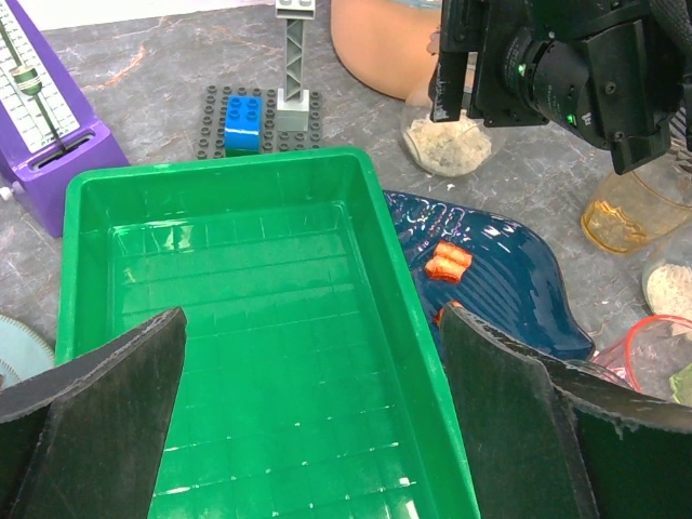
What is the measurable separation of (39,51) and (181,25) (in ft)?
0.94

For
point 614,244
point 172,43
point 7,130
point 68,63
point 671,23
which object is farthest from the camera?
point 172,43

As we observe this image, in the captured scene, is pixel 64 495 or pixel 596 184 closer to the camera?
pixel 64 495

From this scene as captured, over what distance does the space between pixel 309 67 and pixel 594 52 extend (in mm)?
395

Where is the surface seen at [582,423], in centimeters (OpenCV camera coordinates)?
(3.6, 2.5, 7.4)

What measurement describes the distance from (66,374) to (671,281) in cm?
49.0

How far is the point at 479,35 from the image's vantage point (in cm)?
31.5

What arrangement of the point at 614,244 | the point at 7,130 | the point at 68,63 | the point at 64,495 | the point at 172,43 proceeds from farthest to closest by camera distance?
the point at 172,43, the point at 68,63, the point at 614,244, the point at 7,130, the point at 64,495

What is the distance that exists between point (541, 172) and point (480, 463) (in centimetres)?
45.8

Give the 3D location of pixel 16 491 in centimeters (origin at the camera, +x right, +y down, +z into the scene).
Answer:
(-4.6, 3.2, 6.2)

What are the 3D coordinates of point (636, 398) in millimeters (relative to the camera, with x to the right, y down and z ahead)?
(50, 24, 82)

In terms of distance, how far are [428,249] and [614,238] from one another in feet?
0.60

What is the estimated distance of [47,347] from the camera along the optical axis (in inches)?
12.99

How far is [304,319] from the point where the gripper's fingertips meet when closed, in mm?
238

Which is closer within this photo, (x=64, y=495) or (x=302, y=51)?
(x=64, y=495)

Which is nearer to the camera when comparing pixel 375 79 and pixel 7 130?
pixel 7 130

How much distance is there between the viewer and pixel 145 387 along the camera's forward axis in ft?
0.36

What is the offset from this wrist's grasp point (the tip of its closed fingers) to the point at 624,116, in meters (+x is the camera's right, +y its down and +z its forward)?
(0.145, -0.089, 0.083)

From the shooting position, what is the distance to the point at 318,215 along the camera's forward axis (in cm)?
43.9

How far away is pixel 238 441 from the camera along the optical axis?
0.33 m

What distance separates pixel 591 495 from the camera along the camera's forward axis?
7.1cm

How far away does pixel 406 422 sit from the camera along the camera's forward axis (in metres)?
0.35

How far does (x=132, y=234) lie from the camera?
1.315 ft

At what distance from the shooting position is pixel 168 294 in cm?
37.7

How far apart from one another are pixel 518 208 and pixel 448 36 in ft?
0.72

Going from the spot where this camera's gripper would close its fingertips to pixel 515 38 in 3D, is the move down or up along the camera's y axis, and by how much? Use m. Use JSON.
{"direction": "up", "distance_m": 0.156}

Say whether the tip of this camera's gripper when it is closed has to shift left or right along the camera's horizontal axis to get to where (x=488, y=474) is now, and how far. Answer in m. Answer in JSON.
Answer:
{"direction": "right", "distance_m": 0.044}
